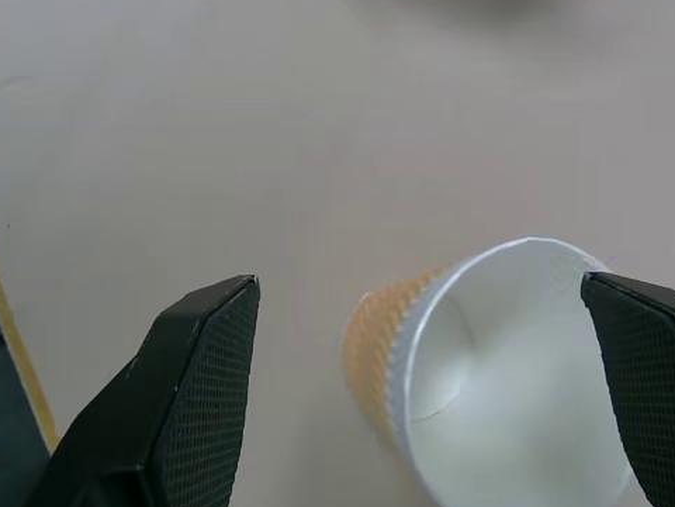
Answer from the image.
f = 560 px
what depth is the cup at [498, 389] at
In inches, please. Return JSON. Answer: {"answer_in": 8.0}
what is distance between the cup at [498, 389] and the spot at pixel [56, 7]
In inches, please. Return JSON. Answer: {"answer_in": 8.1}
Camera distance of the spot at pixel [56, 7] in inches? Return JSON. Answer: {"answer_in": 7.5}
Tell me how far into the scene the spot at pixel [497, 382] sits, measured from the camera. In inches, please. Return JSON. Answer: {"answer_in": 8.1}
Find the distance between the spot at pixel [634, 385] and the camera. In inches, please. Return JSON. Answer: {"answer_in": 3.3}
Depth estimate for the spot at pixel [314, 178], please. In inches, please. Return JSON. Answer: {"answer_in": 8.4}
What's the distance between the spot at pixel [497, 382] and the spot at pixel [76, 390] in inches? Return JSON. Answer: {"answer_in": 5.8}
